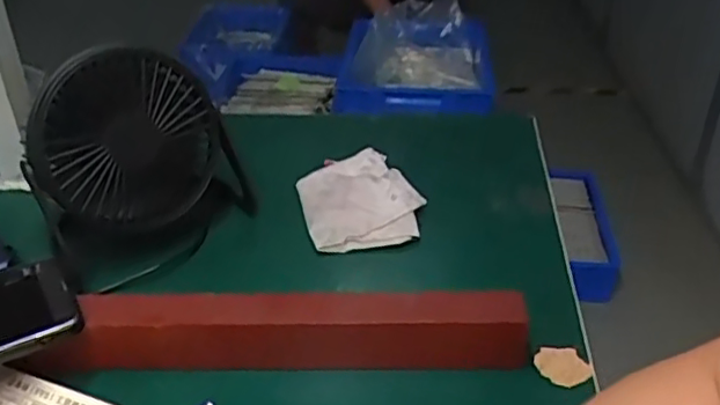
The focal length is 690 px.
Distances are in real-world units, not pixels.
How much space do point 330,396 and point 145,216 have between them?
187 millimetres

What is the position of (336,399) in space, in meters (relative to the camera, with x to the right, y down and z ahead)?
(-0.014, 0.118, 0.412)

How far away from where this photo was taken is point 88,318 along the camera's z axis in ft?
1.312

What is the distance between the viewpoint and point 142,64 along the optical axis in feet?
1.541

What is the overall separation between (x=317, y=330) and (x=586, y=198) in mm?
1403

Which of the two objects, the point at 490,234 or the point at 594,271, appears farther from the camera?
the point at 594,271

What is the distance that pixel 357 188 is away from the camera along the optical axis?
0.542 metres

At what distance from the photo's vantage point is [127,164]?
1.574ft

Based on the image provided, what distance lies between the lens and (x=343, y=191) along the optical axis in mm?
544

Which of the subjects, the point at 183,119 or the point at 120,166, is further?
the point at 183,119

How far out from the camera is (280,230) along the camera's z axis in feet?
1.820

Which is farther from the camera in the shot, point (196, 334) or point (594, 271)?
point (594, 271)

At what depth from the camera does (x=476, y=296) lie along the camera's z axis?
15.27 inches

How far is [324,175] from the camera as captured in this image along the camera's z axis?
0.568 m

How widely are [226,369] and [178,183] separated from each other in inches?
6.11

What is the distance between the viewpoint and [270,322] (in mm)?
389

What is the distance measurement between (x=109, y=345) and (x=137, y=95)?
16.8 centimetres

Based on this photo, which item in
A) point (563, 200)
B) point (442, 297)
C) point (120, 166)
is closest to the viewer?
point (442, 297)

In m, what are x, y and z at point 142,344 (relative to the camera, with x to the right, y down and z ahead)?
(-0.126, 0.082, 0.401)

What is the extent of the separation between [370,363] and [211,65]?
187.5cm

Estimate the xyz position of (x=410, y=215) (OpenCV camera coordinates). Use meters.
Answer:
(0.038, 0.010, 0.517)

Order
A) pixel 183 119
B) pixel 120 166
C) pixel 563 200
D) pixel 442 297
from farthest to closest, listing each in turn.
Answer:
pixel 563 200, pixel 183 119, pixel 120 166, pixel 442 297

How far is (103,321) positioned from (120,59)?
0.171 meters
